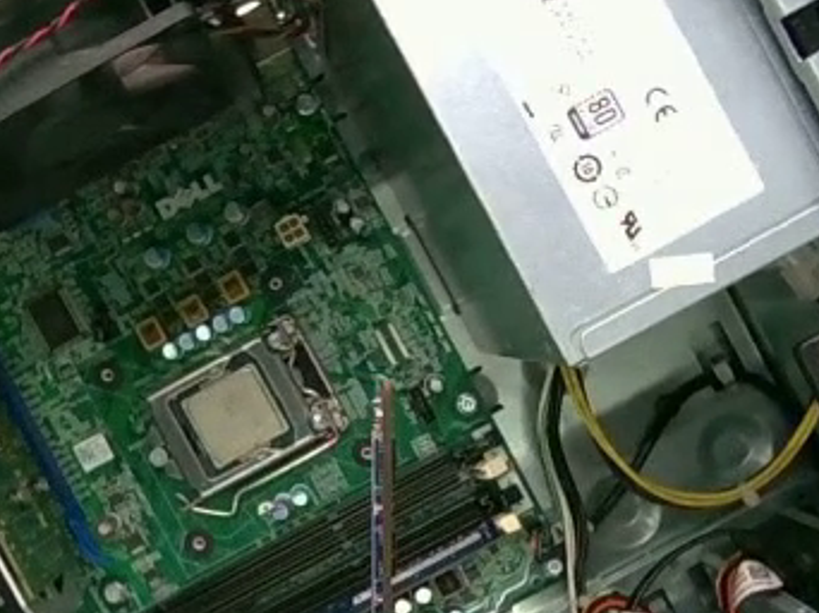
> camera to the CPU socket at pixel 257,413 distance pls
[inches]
14.4 inches
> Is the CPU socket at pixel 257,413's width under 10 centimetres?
yes
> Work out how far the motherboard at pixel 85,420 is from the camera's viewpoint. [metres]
0.372 metres
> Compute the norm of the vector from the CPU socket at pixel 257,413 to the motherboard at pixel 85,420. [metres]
0.069 metres
